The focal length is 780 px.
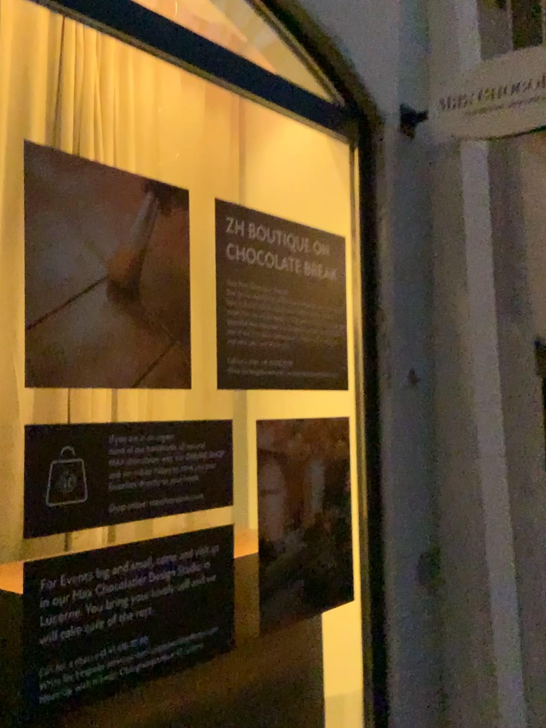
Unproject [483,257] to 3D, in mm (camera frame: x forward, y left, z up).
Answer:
(3042, -820, 412)

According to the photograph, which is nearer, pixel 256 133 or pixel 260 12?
pixel 260 12

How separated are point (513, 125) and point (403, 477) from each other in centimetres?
124

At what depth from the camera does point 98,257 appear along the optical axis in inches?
70.9

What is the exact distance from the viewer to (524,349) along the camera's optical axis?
3234 mm

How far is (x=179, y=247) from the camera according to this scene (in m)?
2.01

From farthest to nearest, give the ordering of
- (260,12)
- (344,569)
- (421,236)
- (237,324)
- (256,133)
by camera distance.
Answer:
(256,133)
(421,236)
(344,569)
(260,12)
(237,324)

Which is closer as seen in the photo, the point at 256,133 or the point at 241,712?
the point at 241,712

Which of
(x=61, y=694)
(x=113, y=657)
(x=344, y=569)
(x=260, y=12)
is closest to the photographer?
(x=61, y=694)

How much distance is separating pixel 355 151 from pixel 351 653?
1.76 m

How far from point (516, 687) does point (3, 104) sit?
2.68m

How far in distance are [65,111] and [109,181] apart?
82 centimetres

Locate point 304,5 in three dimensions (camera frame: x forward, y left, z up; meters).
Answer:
(2.38, -0.10, 1.10)

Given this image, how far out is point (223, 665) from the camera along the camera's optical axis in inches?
83.7

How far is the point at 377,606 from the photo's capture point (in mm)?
2651

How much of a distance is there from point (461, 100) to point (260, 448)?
1420 mm

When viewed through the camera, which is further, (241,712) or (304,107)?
(304,107)

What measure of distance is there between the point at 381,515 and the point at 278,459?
1.89 feet

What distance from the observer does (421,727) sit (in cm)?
274

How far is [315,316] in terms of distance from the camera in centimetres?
248

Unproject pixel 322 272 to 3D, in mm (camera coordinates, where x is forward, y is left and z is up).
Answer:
(2511, -159, 293)

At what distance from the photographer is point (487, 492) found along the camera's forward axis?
292 cm

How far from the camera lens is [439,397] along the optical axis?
2905 millimetres
